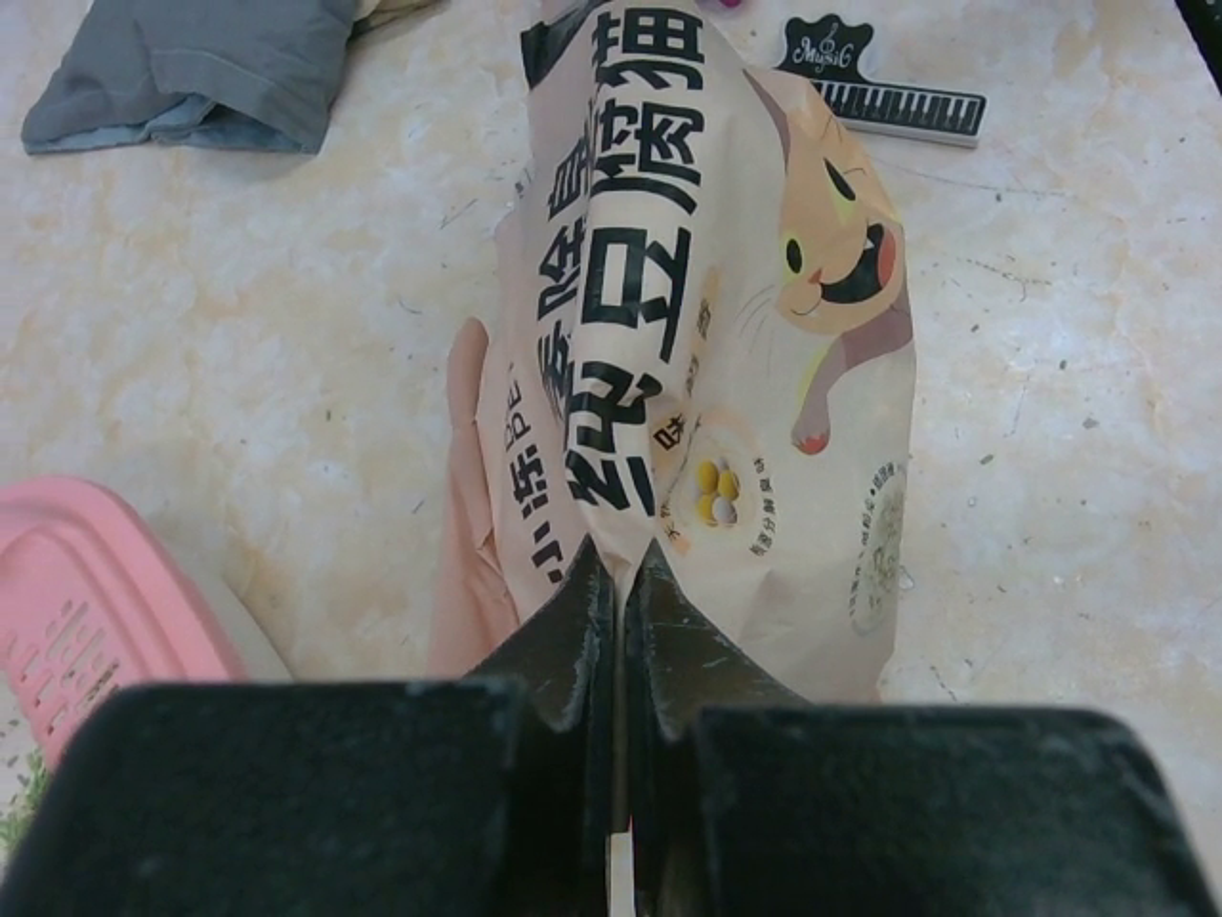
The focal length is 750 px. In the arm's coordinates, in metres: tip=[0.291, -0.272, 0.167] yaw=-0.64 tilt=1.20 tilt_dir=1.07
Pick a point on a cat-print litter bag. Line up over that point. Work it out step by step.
Cat-print litter bag: pixel (690, 383)
Going straight down, the gripper lands at: (625, 555)
Error right in the image ≈ 0.017 m
Error up in the image ≈ 0.030 m
Image right, in the arm's axes = (cos(yaw), sin(yaw)) = (cos(-0.64), sin(-0.64)) = (0.802, -0.597)
Image up, in the arm's axes = (-sin(yaw), cos(yaw)) = (0.597, 0.802)
Move = error right × image right + error up × image up = 0.017 × (0.802, -0.597) + 0.030 × (0.597, 0.802) = (0.032, 0.014) m
Target = tip + move = (0.291, -0.272) + (0.032, 0.014) = (0.323, -0.258) m
Distance to move = √(0.032² + 0.014²) = 0.035 m
Lined up to begin with (within 0.02 m)? 0.035 ≥ 0.02, so no
